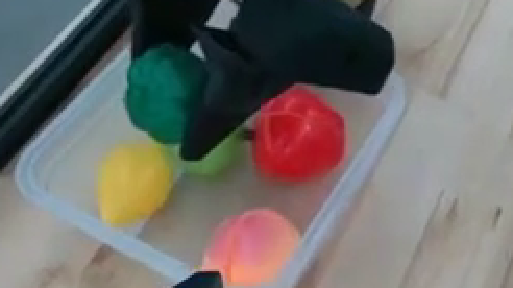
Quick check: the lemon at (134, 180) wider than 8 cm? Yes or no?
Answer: no
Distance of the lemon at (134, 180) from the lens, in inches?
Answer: Close to 15.4 in.
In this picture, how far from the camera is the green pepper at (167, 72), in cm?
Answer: 32.1 cm from the camera.
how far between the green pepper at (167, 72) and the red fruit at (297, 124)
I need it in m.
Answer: Just about 0.096 m.
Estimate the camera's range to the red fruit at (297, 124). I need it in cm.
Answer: Roughly 39.6 cm.
